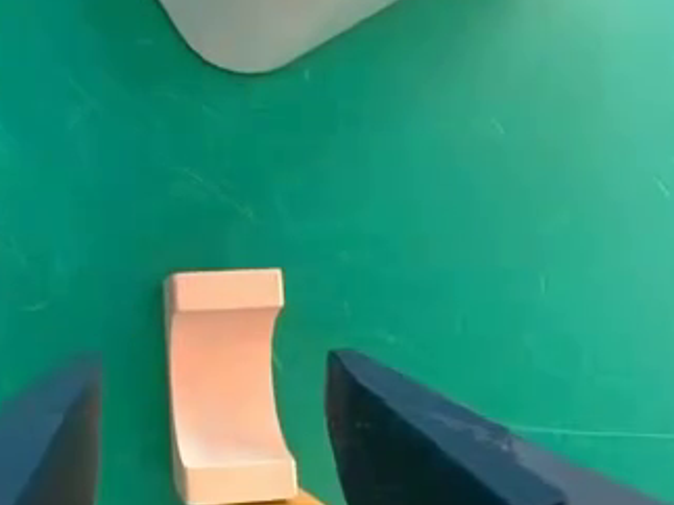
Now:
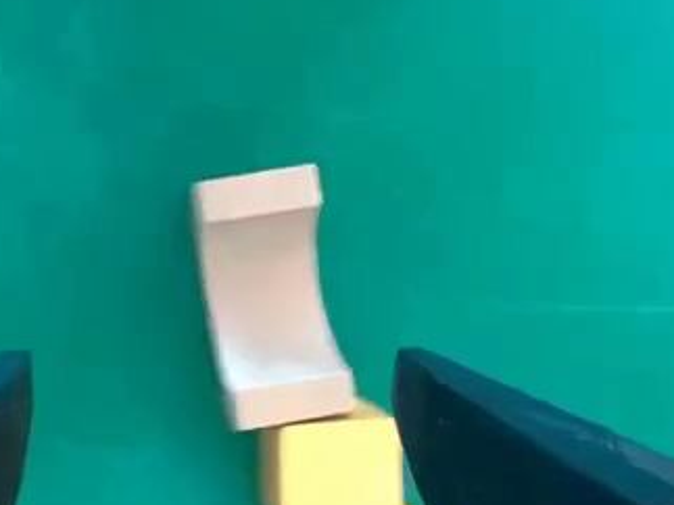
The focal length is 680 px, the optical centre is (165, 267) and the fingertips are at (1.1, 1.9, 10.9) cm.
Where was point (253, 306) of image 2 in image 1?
[212, 395]
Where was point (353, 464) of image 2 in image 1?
out of view
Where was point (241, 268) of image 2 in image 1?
[204, 359]
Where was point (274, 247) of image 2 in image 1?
[236, 343]
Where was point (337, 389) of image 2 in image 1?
[281, 476]
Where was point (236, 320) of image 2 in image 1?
[196, 405]
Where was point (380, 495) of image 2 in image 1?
out of view
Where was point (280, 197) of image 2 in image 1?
[247, 295]
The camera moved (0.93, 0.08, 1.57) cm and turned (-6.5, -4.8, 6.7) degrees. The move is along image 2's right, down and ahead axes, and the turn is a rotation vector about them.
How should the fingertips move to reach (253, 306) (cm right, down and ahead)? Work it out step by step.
Same point in image 1: (212, 395)
Lens distortion: small
Corrected for the turn = (212, 395) rotated by (6.5, 4.8, -6.7) degrees = (279, 308)
Disparity in x = 279 - 253 = 26 px
Pixels from centre = 279 - 165 = 114 px
Depth = (focal length · move right - pixels from centre · move ahead) / disparity = (680 · 0.93 - 114 · 1.57) / 26 = (632.4 - 178.98) / 26 = 453.42 / 26 = 17.4 cm
Right of the camera = (x - centre x) · depth / focal length = (253 - 165) · 17.4 / 680 = 2.3 cm
Down from the camera = (y - centre y) · depth / focal length = (306 - 267) · 17.4 / 680 = 1.0 cm
Offset = (right, down, depth) - fingertips = (2.3, 1.0, 17.4) - (1.1, 1.9, 10.9) = (1.2, -0.9, 6.5) cm
Between the fingers? no
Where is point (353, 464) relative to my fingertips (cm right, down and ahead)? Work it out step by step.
Same point in image 1: out of view, so can't triangulate
Depth ≈ 16.2 cm
Right of the camera = (x - centre x) · depth / focal length = (353 - 165) · 16.2 / 680 = 4.5 cm
Down from the camera = (y - centre y) · depth / focal length = (464 - 267) · 16.2 / 680 = 4.7 cm
Offset = (right, down, depth) - fingertips = (4.5, 4.7, 16.2) - (1.1, 1.9, 10.9) = (3.4, 2.8, 5.3) cm
Between the fingers? no
